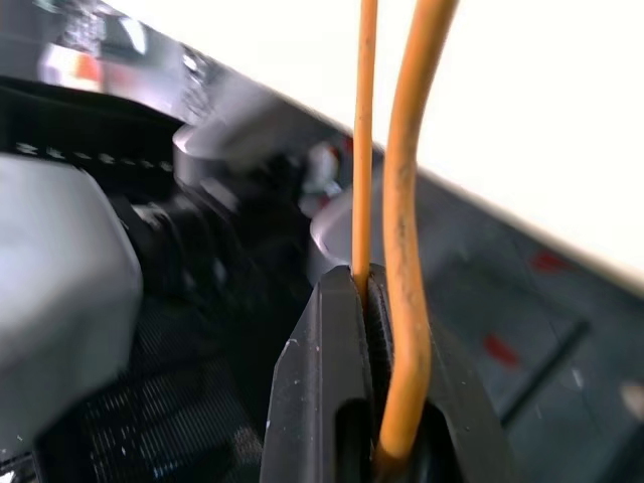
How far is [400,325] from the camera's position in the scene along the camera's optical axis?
0.060 m

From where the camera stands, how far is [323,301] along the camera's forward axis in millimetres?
73

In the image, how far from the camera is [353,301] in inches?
2.86

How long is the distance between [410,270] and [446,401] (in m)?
0.020

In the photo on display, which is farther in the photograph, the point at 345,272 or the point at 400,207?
the point at 345,272

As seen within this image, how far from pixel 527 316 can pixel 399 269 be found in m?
0.858

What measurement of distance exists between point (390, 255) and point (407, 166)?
0.013m

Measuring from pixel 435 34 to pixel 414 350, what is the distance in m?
0.044

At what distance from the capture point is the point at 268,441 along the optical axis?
0.056 m

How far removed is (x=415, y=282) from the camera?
2.38 inches

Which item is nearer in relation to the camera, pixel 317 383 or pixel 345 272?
pixel 317 383

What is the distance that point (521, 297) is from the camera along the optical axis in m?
0.784

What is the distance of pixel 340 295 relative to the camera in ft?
0.243

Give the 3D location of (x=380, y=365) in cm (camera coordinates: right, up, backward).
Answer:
(1.1, -2.1, -6.8)

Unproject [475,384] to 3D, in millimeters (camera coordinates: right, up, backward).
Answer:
(24, -21, -59)

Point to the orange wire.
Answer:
[405, 201]

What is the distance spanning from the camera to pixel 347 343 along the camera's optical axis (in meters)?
0.065
